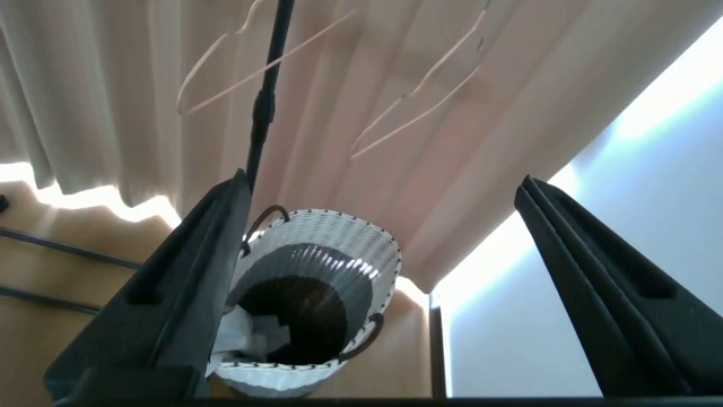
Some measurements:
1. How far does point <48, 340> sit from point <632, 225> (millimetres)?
1387 millimetres
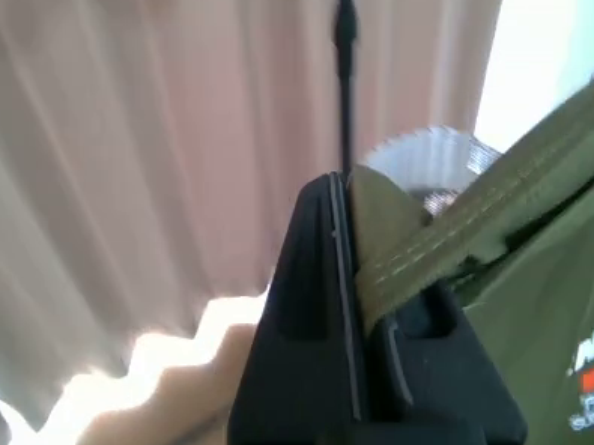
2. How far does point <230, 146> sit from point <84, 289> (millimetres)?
366 millimetres
